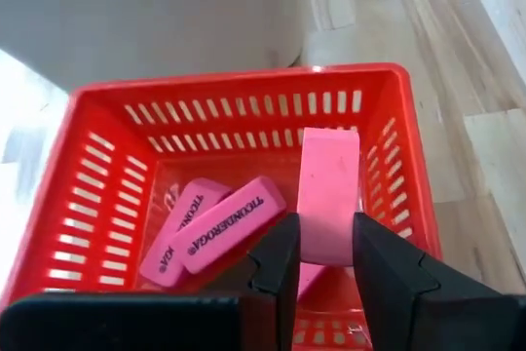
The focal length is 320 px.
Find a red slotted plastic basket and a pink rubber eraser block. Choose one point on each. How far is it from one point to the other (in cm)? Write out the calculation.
Red slotted plastic basket: at (155, 133), depth: about 16.8 cm
Pink rubber eraser block: at (330, 145), depth: about 11.2 cm
Difference across the image: about 8.8 cm
Depth difference = 16.8 - 11.2 = 5.6 cm
Straight-line distance = sqrt(difference across the image^2 + depth difference^2) = sqrt(8.8^2 + 5.6^2) = 10.4 cm
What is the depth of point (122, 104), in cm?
14.9
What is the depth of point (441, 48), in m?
0.206
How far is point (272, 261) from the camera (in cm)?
7.1
